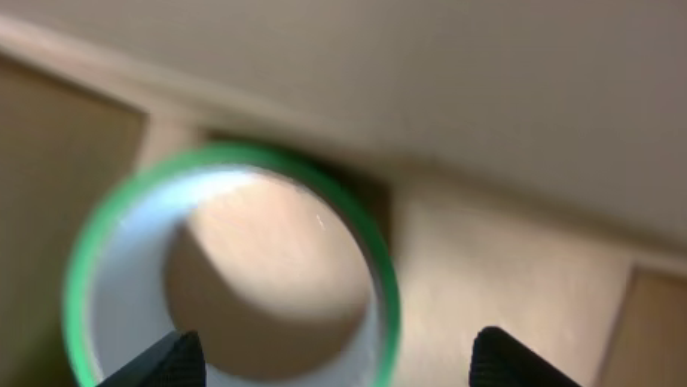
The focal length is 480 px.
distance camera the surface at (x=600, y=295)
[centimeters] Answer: Approximately 17.1 cm
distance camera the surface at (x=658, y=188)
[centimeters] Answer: Approximately 17.1 cm
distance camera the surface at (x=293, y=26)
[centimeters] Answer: Approximately 17.5 cm
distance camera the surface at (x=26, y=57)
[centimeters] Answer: Approximately 17.8 cm
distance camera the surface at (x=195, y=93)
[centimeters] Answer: Approximately 17.7 cm
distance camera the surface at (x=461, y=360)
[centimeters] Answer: Approximately 17.4 cm
